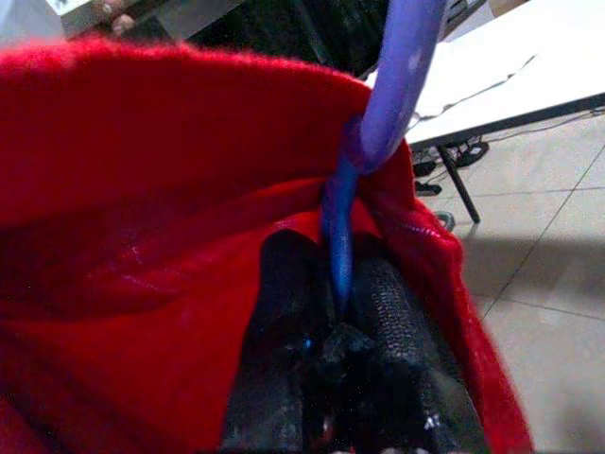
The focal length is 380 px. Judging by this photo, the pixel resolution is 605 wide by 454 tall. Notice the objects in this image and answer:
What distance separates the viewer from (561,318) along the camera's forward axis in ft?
3.264

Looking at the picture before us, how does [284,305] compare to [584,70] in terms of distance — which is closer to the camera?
[284,305]

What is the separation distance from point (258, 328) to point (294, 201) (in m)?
0.048

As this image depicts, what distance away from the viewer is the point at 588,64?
18.55 inches

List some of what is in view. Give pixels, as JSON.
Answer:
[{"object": "purple hanger", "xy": [402, 66]}]

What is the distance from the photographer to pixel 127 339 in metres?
0.115

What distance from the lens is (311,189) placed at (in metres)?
0.100

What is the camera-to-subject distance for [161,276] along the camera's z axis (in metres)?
0.117

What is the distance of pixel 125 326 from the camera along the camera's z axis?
116mm

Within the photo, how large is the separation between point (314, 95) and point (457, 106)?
0.663 meters

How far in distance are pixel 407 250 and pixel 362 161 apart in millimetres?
31

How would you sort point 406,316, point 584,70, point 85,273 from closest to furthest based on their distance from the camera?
point 406,316 < point 85,273 < point 584,70

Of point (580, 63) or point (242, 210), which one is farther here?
point (580, 63)

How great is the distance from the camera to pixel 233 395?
6.1cm

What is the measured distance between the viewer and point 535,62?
58.0cm

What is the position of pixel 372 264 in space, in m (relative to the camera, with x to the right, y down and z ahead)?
(0.013, 0.007, 0.072)

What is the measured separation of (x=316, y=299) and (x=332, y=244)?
0.014 meters

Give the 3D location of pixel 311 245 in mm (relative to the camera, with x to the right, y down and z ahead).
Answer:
(1, 4, 75)
